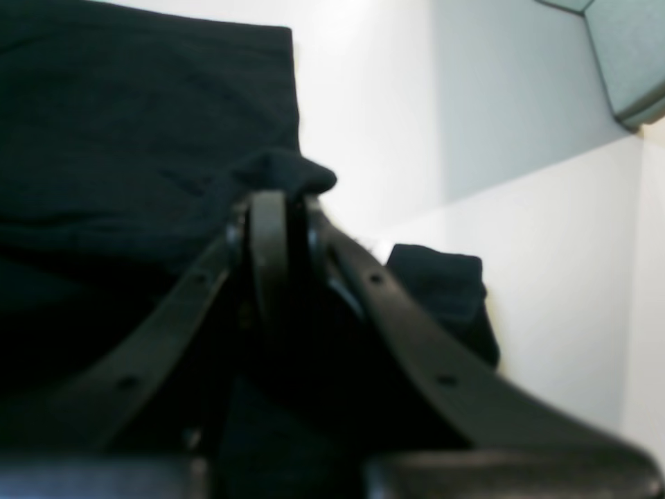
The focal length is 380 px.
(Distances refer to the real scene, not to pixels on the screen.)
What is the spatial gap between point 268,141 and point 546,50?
234 millimetres

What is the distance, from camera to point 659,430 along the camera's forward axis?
0.660ft

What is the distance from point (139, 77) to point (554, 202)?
0.763 feet

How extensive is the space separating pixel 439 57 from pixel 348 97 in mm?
77

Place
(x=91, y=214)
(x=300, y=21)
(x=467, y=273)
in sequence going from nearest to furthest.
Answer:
(x=91, y=214)
(x=467, y=273)
(x=300, y=21)

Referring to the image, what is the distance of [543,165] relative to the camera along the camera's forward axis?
24.3 centimetres

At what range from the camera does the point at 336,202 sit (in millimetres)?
191

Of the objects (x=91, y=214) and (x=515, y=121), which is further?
(x=515, y=121)

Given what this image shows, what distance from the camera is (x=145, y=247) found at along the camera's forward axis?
0.13 m

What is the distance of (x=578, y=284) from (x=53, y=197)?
0.25 m

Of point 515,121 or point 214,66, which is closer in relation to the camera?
point 214,66

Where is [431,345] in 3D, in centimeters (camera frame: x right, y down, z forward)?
(1.7, 1.6, 6.7)

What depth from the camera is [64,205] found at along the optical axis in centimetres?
13.4

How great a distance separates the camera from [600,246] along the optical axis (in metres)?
0.23

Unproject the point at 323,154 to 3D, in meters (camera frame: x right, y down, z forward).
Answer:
(-0.005, -0.050, 0.199)

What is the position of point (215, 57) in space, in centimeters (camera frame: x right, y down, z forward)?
(-5.9, -9.6, 18.5)

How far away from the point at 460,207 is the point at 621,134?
5.96 inches

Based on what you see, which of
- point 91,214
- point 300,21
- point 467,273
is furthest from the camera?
point 300,21

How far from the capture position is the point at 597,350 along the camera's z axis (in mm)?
207

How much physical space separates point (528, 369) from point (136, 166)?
201 mm

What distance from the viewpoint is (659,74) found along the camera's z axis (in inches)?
9.80

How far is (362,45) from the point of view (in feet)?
0.77

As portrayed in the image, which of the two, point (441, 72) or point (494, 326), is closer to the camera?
point (494, 326)
